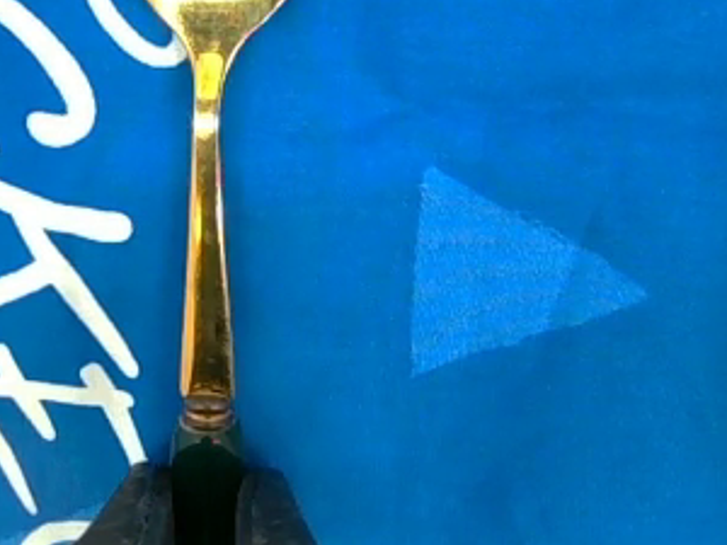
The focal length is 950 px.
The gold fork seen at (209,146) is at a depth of 12.9 centimeters.
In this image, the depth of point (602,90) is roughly 13.2 centimeters.
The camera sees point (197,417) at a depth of 13.3 centimeters.
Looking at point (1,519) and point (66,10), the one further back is point (1,519).
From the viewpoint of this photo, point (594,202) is 13.6 centimeters away.
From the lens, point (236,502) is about 13.3 centimeters away.
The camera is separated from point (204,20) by 12.2 centimeters.
